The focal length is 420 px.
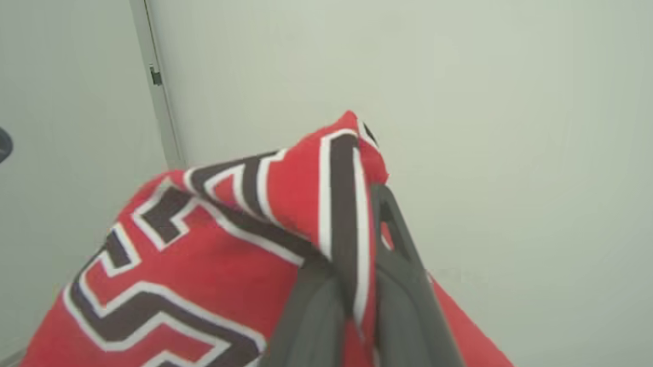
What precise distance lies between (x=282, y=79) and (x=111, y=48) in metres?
0.328

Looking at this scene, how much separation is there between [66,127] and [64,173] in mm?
80

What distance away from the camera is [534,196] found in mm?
506

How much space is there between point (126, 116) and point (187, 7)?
0.238 meters

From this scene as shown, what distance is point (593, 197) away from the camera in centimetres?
45.7

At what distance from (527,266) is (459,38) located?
321 millimetres

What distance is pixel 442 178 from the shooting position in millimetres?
588

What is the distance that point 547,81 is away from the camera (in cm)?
45.0

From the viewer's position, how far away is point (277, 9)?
2.243ft

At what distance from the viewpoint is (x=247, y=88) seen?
2.610 feet

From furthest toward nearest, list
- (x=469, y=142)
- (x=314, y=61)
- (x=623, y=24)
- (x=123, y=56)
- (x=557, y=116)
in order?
(x=123, y=56)
(x=314, y=61)
(x=469, y=142)
(x=557, y=116)
(x=623, y=24)

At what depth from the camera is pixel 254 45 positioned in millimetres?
745

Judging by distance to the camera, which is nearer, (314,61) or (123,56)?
(314,61)

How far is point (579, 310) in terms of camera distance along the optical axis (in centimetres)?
51.6

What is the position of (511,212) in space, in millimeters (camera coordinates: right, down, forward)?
(250, 39, 534)

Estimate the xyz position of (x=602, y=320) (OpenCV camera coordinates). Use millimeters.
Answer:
(361, 181, 499)

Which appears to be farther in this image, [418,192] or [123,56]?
[123,56]

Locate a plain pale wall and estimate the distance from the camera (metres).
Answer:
[600,18], 0.394 metres
